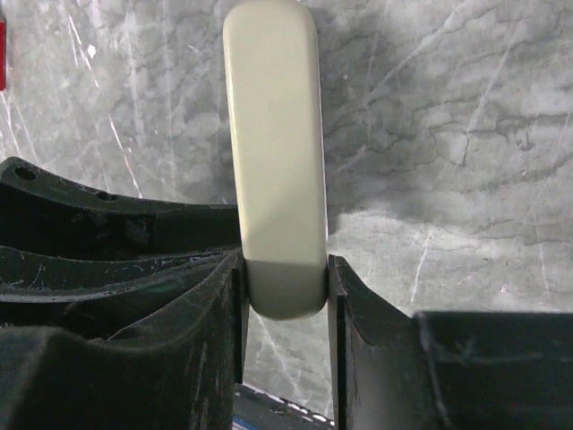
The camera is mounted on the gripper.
Guess how far the spot at pixel (196, 145) is from the lens. Measure in inches. Roughly is fine. Write numbers in words.
nine inches
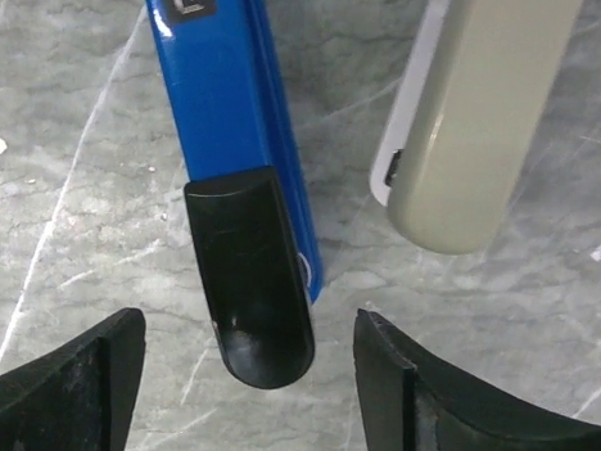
Guess how far the spot at pixel (57, 450) is from the lens. Measure in inches. Roughly is fine. Write numbers in words.
four inches
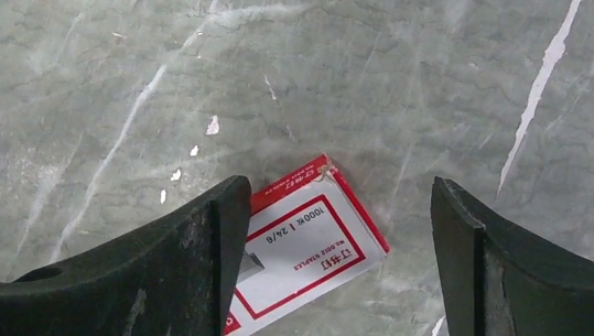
Guess how far the spot at pixel (74, 230) is from the lens. Measure in inches. Roughly is fine. Write numbers in words.
seven inches
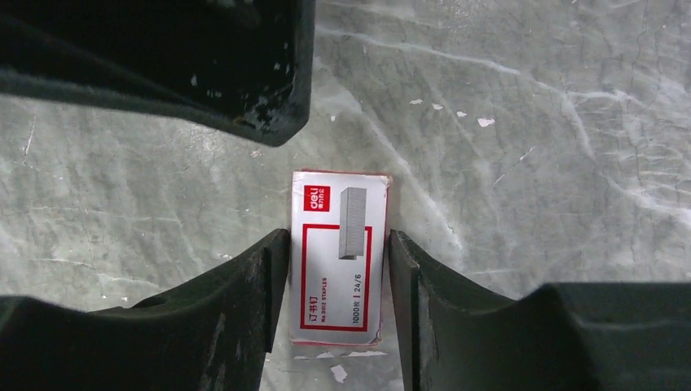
Guess how far the spot at pixel (231, 363) is from the lens. Measure in inches. Roughly is fine. Write numbers in words.
three inches
